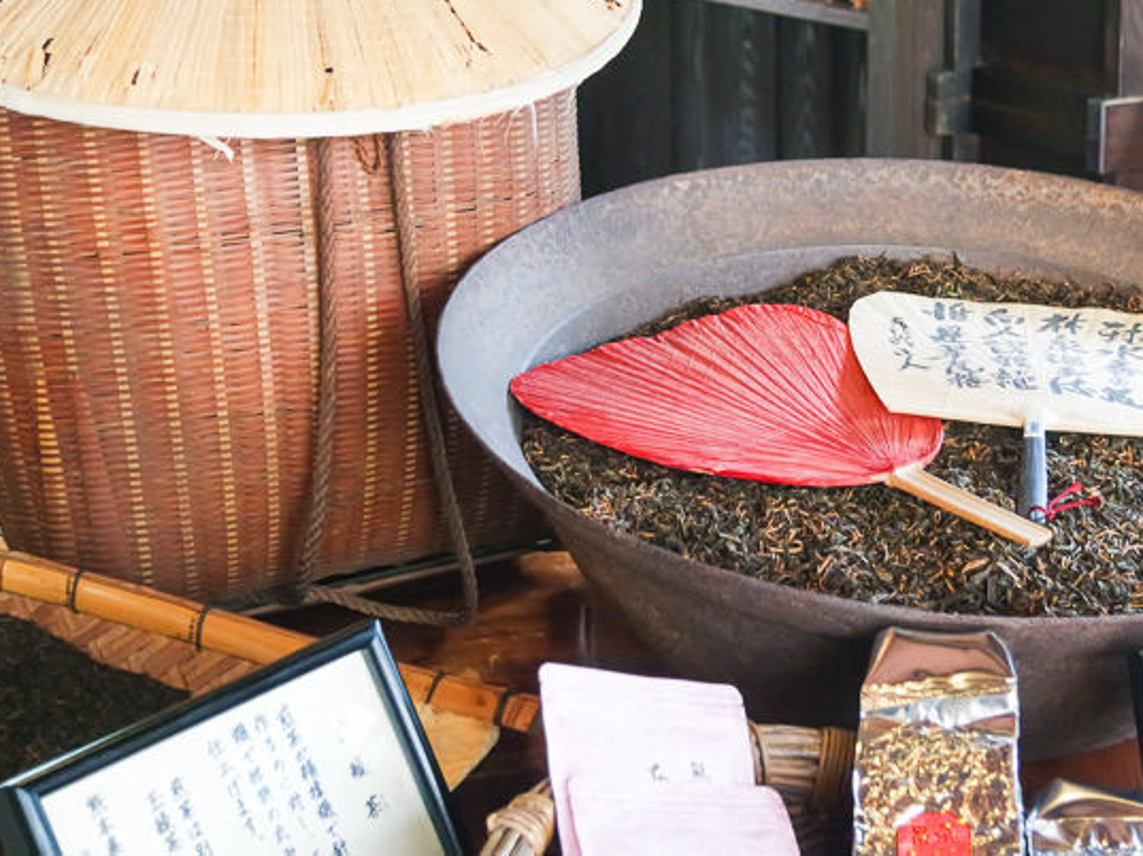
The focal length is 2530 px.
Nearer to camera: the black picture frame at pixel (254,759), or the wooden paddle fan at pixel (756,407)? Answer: black picture frame
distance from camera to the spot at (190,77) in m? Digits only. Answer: 1.72
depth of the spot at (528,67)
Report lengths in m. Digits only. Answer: 1.83
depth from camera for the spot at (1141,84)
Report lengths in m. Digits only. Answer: 3.47
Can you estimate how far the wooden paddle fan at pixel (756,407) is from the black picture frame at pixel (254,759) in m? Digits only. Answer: 0.52
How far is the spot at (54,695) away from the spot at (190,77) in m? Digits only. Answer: 0.44
